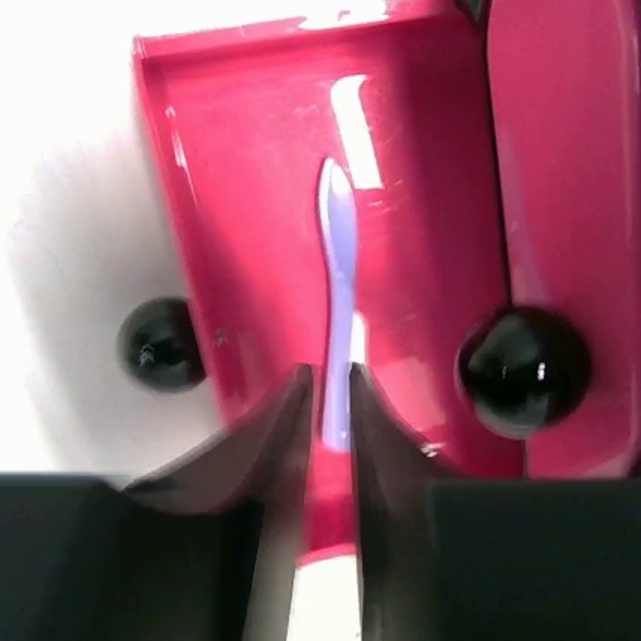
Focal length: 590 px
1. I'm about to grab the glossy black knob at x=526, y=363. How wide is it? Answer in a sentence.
A grasp on the glossy black knob at x=526, y=363 requires a jaw opening of about 0.028 m.
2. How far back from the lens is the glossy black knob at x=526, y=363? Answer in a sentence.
The camera is separated from the glossy black knob at x=526, y=363 by 0.129 m.
